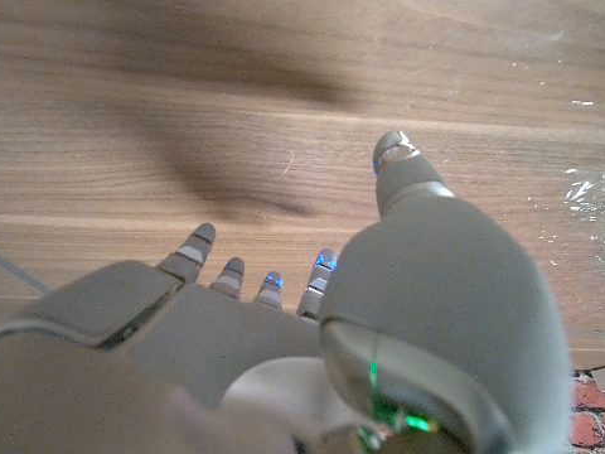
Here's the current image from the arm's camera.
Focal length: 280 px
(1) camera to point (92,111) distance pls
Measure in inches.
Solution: Depth: 6.4 in.
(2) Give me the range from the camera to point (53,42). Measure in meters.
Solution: About 0.135 m.
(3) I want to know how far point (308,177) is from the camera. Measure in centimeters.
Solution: Roughly 20.6 cm.
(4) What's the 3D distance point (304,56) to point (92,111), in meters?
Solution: They're about 0.127 m apart.
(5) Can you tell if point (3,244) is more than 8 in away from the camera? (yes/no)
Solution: Yes
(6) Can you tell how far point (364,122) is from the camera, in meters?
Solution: Estimated at 0.173 m.
